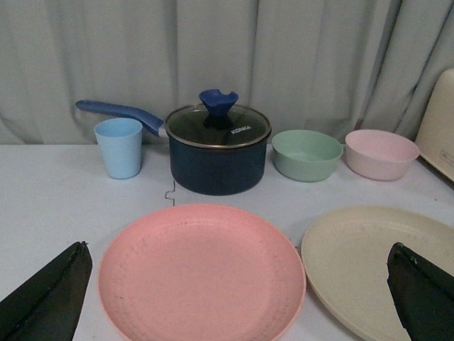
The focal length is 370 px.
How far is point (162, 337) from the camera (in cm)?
35.8
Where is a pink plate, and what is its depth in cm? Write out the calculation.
Pixel: (200, 282)
Edges: (97, 285), (305, 285)
Apparent span = 305 - 97 = 208 px
Real span ≈ 21.9 cm
Depth = focal length * real span / apparent span = 370 * 21.9 / 208 = 39.0 cm
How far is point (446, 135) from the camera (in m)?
0.599
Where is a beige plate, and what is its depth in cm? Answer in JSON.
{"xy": [362, 263], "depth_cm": 43.5}
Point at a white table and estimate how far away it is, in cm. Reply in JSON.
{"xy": [16, 210], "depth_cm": 54.1}
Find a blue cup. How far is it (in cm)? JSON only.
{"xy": [119, 147], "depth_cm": 56.6}
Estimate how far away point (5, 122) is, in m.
0.677
